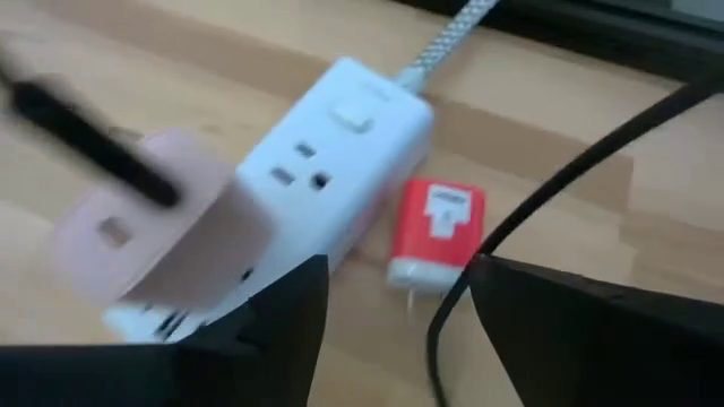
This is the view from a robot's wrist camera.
Q: gripper pushed 22 millimeters where it points... still short of the red charger near [436, 231]?
A: Yes
Q: For alignment with the pink charger near [158, 226], is a rightward move of the end effector required?
A: No
Q: What 3D move, in the hand's own frame, puts the fingertips on the white power strip near [328, 147]?
A: Left 23 millimeters / up 28 millimeters / forward 39 millimeters
Q: Lateral shift needed to align the end effector with the red charger near [436, 231]?
A: Right 18 millimeters
Q: How far does the pink charger near [158, 226] lie from the point of view of this shot?
A: 84 millimeters
